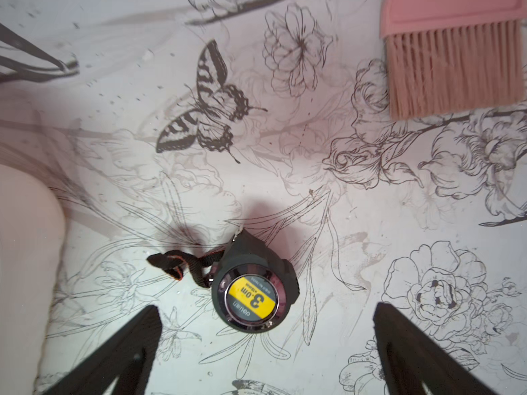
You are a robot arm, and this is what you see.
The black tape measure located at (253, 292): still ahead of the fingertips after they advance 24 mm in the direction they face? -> Yep.
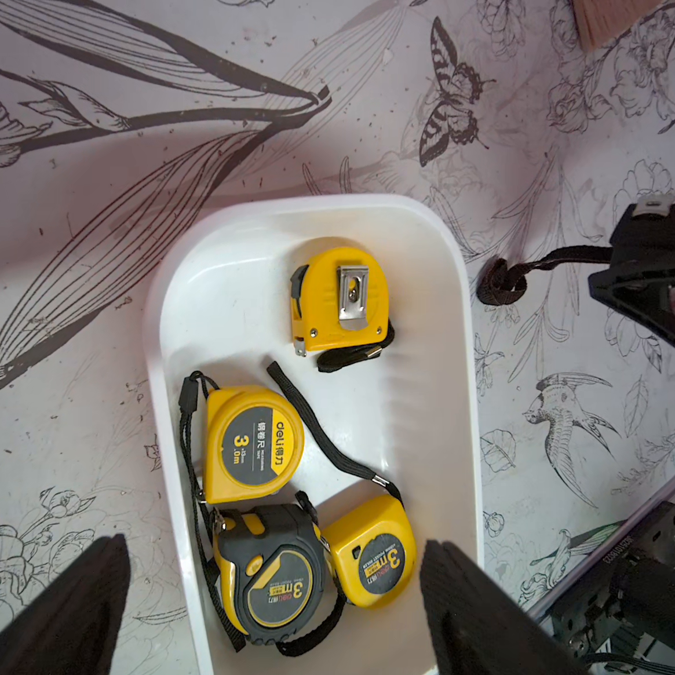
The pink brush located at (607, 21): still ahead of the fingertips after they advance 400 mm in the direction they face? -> Nope.
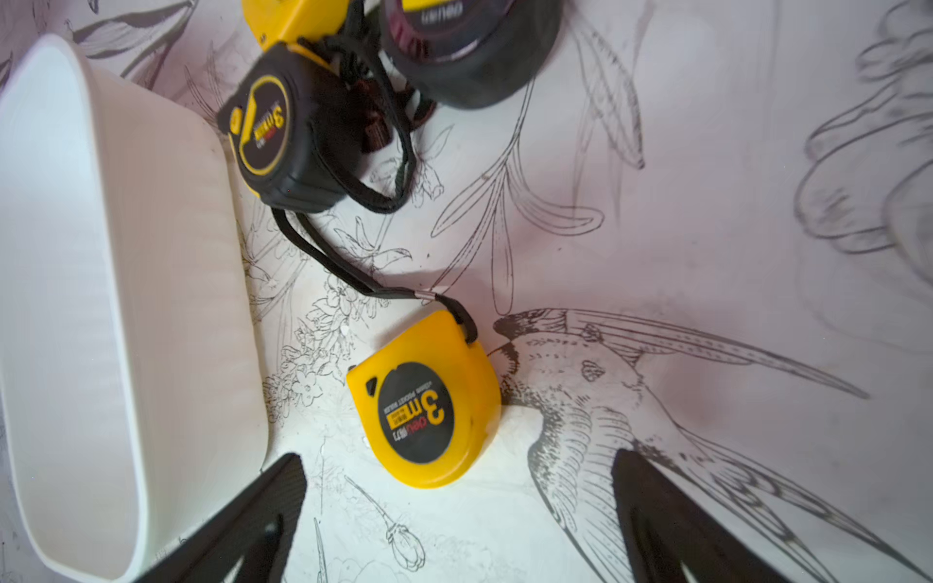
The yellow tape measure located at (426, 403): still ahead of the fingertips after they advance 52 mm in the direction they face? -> Nope.
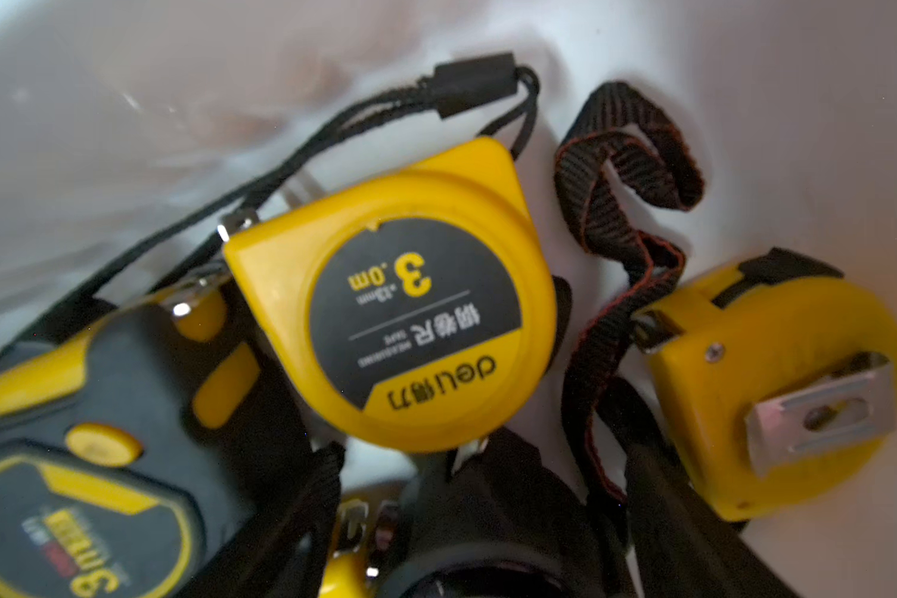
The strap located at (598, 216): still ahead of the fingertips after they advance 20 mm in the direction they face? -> Yep.
